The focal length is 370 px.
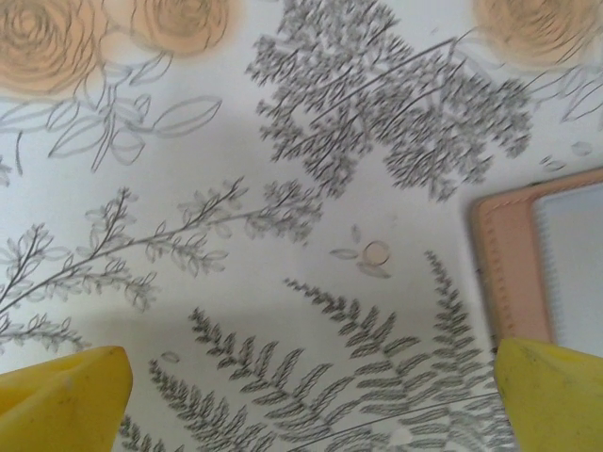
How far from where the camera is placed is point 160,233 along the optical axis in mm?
106

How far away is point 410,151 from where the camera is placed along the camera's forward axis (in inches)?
4.31

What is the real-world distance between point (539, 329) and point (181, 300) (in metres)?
0.110

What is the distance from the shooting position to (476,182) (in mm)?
111

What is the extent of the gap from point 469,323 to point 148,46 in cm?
12.6

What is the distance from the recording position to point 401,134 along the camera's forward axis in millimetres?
109

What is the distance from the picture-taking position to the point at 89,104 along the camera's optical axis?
10.3 cm

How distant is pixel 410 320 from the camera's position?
112 millimetres

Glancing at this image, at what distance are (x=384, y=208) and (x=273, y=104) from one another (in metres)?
0.045

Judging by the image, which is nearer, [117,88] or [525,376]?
[525,376]

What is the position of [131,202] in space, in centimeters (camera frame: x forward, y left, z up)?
(10.5, 5.0, 0.7)

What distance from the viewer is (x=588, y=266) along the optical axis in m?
0.114

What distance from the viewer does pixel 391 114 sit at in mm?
109

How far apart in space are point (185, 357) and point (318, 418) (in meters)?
0.045

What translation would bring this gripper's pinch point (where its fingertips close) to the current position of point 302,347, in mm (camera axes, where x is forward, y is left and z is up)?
(16, 2, -2)

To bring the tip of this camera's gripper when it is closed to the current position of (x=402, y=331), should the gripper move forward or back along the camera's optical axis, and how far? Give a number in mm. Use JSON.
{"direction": "forward", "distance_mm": 18}

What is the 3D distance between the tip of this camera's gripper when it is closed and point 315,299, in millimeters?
20

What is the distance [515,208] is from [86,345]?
0.442ft

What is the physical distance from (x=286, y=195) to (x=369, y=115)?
0.034 meters

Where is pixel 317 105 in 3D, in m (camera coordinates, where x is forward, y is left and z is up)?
(0.107, -0.004, 0.035)

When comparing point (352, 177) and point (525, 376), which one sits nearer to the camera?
point (525, 376)

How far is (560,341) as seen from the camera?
0.377 ft

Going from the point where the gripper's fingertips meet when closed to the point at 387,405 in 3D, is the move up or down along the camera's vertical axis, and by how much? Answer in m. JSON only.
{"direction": "down", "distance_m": 0.021}

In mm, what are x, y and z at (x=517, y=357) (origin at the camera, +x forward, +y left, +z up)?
(84, -49, -30)
